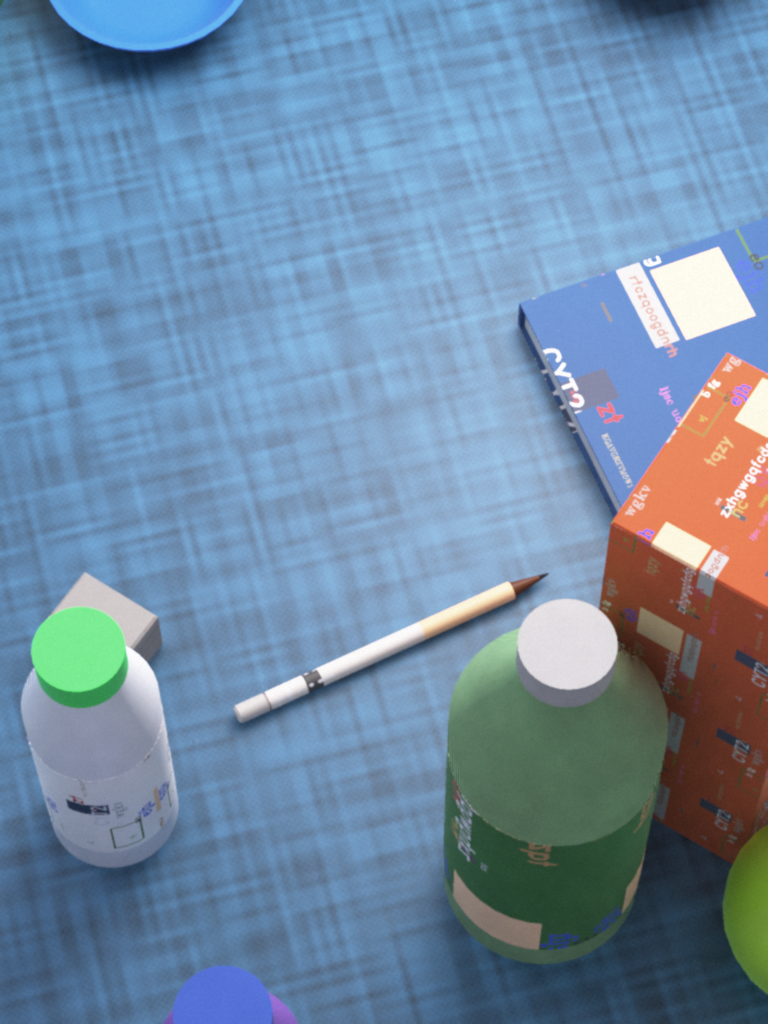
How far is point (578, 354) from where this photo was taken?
112.0 cm

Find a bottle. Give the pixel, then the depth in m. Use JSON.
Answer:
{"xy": [99, 740], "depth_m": 0.951}

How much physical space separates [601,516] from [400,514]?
7.6cm

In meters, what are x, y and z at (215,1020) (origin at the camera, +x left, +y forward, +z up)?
(0.051, 0.873, -0.153)

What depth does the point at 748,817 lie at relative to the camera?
0.998 metres

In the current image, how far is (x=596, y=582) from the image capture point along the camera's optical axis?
1.092m

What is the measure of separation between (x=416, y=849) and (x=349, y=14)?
14.70 inches

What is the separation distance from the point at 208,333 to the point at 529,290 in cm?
12.8

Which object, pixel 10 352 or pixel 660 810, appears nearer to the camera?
pixel 660 810

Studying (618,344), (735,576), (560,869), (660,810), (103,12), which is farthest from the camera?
(103,12)

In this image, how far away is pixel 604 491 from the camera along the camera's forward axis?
3.640 feet

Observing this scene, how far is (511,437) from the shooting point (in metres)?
1.122

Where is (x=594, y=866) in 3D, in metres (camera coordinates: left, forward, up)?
(-0.068, 0.945, -0.115)

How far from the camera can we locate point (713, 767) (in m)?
0.982

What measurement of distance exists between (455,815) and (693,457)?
0.493 ft

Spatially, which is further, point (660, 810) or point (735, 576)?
point (660, 810)

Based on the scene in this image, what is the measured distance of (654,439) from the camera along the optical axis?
1.102m

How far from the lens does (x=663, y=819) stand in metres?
1.043
